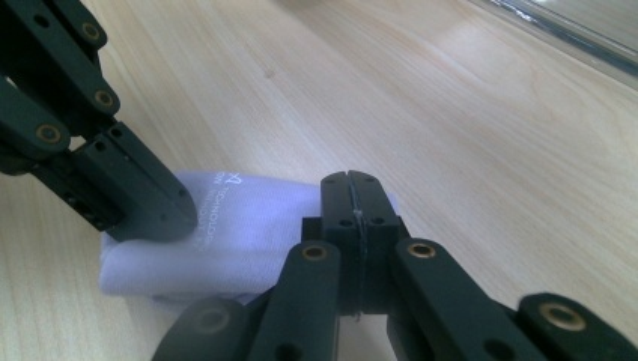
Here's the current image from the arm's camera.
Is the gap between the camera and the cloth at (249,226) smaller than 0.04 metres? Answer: No.
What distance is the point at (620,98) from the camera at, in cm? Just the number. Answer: 14.6
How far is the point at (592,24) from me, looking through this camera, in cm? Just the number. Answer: 17.0
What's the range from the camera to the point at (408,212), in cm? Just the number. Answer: 13.0
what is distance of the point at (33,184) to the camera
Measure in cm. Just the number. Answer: 15.7
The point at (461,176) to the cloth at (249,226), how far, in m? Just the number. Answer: 0.089
